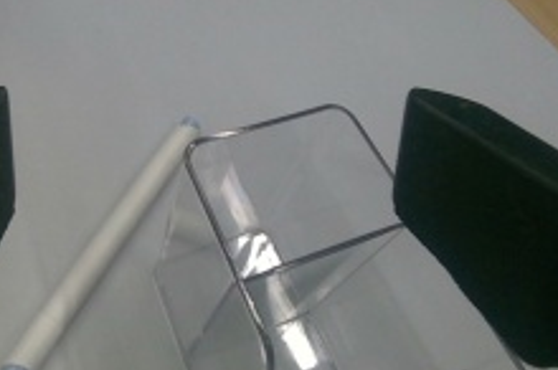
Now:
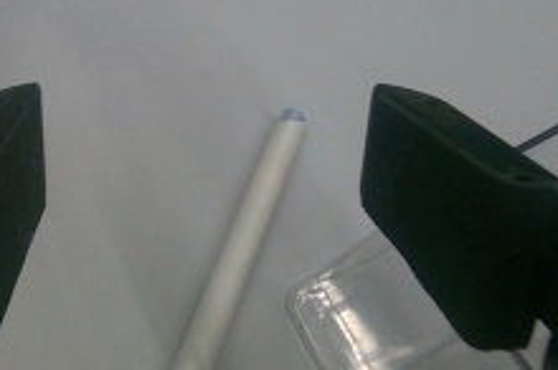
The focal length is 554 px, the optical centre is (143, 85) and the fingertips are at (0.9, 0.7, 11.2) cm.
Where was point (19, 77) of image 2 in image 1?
out of view
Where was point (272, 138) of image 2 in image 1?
[168, 139]
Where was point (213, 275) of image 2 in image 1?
[94, 239]
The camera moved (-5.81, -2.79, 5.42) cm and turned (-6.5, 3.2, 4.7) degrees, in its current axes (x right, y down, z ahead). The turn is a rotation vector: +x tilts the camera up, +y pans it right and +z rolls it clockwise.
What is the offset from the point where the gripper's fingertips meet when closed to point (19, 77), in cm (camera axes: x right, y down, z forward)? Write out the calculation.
In image 1: out of view, so can't triangulate
Depth ≈ 25.1 cm
Right of the camera = (x − centre x) × depth / focal length = (19 − 143) × 25.1 / 554 = -5.6 cm
Down from the camera = (y − centre y) × depth / focal length = (77 − 85) × 25.1 / 554 = -0.4 cm
Offset = (right, down, depth) − fingertips = (-5.6, -0.4, 25.1) − (0.9, 0.7, 11.2) = (-6.5, -1.1, 13.9) cm
If I closed now, would that point be between the fingertips? no
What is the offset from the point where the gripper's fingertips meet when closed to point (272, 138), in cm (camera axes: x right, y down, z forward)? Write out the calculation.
In image 1: (168, 139)
Lens distortion: small
With the camera's turn undone = (168, 139) rotated by (6.5, -3.2, -4.7) degrees = (139, 75)
Shift in x = 139 − 272 = -133 px
Pixels from centre = 139 − 143 = -4 px
Depth = (focal length × move right − pixels from centre × move ahead) / shift = (554 × (-5.81) − (-4) × 5.42) / (-133) = (-3218.74 − (-21.68)) / (-133) = -3197.06 / (-133) = 24.0 cm
Right of the camera = (x − centre x) × depth / focal length = (272 − 143) × 24.0 / 554 = 5.6 cm
Down from the camera = (y − centre y) × depth / focal length = (138 − 85) × 24.0 / 554 = 2.3 cm
Offset = (right, down, depth) − fingertips = (5.6, 2.3, 24.0) − (0.9, 0.7, 11.2) = (4.7, 1.6, 12.8) cm
If I closed now, would that point be between the fingertips? no
